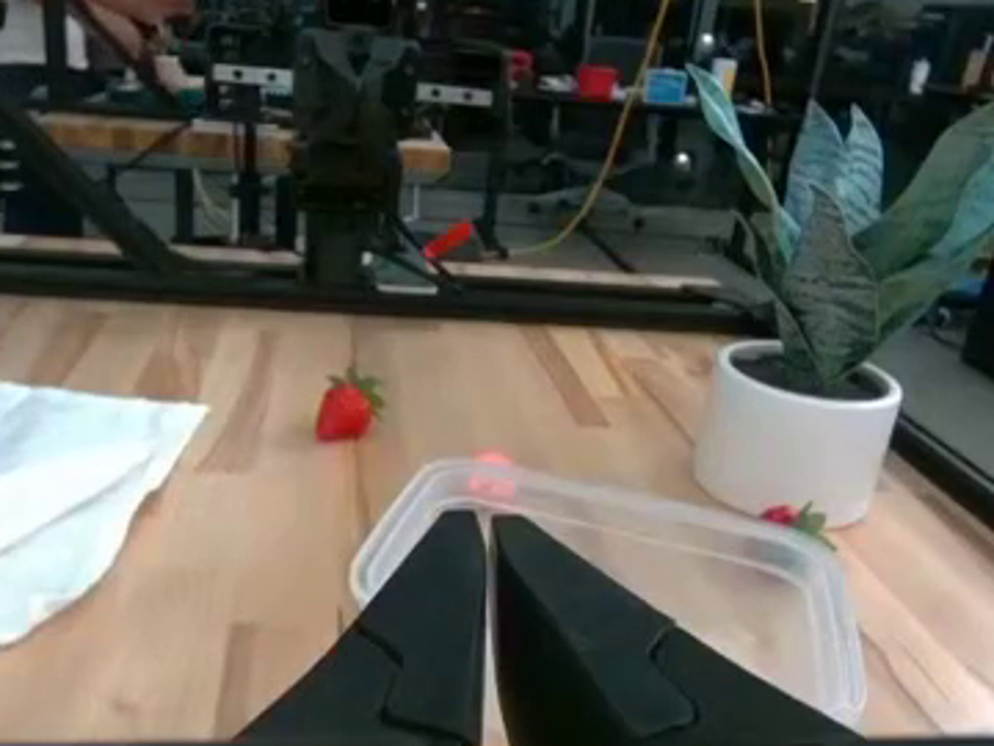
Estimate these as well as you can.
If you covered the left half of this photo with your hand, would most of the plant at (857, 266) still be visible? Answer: Yes.
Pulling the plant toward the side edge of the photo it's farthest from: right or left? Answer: Left.
